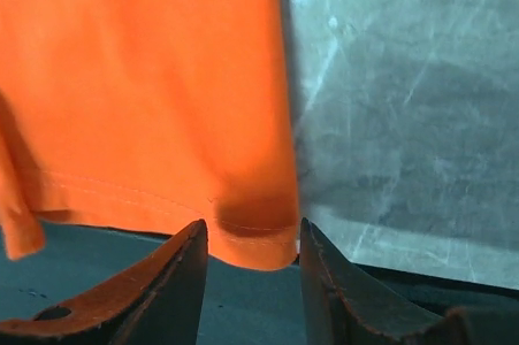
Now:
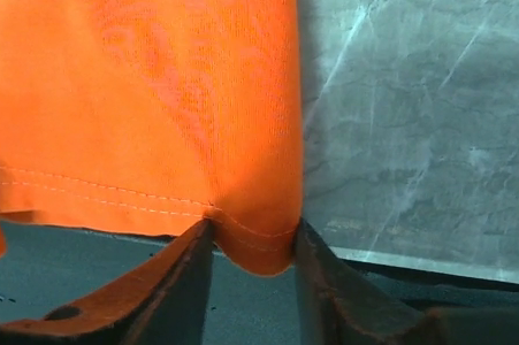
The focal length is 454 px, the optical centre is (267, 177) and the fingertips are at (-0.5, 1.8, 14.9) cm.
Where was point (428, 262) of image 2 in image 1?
[408, 263]
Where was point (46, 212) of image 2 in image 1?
[79, 211]
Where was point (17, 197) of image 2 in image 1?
[56, 197]
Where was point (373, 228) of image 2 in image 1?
[357, 230]
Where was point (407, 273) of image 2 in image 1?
[389, 273]
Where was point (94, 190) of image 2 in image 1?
[120, 192]
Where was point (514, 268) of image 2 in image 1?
[485, 270]
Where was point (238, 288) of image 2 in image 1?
[242, 286]
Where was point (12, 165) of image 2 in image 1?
[52, 169]
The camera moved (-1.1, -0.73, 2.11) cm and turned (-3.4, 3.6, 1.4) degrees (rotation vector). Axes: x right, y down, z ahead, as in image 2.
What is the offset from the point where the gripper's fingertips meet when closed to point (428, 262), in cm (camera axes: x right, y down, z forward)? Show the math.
Match in image 1: (408, 263)
Lens distortion: small
With the camera's turn undone = (408, 263) rotated by (3.4, -3.6, -1.4) degrees = (378, 231)
Shift in x = 378 - 428 = -50 px
Pixels from centre = 378 - 267 = 111 px
Depth = (focal length * move right - pixels from centre * move ahead) / shift = (454 * (-1.1) - 111 * 2.11) / (-50) = (-499.4 - 234.21) / (-50) = -733.61 / (-50) = 14.7 cm
Right of the camera = (x - centre x) * depth / focal length = (428 - 267) * 14.7 / 454 = 5.2 cm
Down from the camera = (y - centre y) * depth / focal length = (262 - 177) * 14.7 / 454 = 2.8 cm
From the fingertips = (right, down, depth) - fingertips = (5.2, 2.8, 14.7) - (-0.5, 1.8, 14.9) = (5.7, 1.0, -0.2) cm
Between the fingers? no
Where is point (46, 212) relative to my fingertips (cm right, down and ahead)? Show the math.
Match in image 1: (79, 211)
Lens distortion: small
With the camera's turn undone = (79, 211) rotated by (3.4, -3.6, -1.4) degrees = (46, 190)
Shift in y = 190 - 212 = -22 px
Pixels from centre = 190 - 177 = 13 px
Depth = (focal length * move down - pixels from centre * move ahead) / shift = (454 * (-0.73) - 13 * 2.11) / (-22) = (-331.42 - 27.43) / (-22) = -358.85 / (-22) = 16.3 cm
Right of the camera = (x - centre x) * depth / focal length = (46 - 267) * 16.3 / 454 = -7.9 cm
Down from the camera = (y - centre y) * depth / focal length = (212 - 177) * 16.3 / 454 = 1.3 cm
From the fingertips = (right, down, depth) - fingertips = (-7.9, 1.3, 16.3) - (-0.5, 1.8, 14.9) = (-7.4, -0.5, 1.4) cm
Between the fingers? no
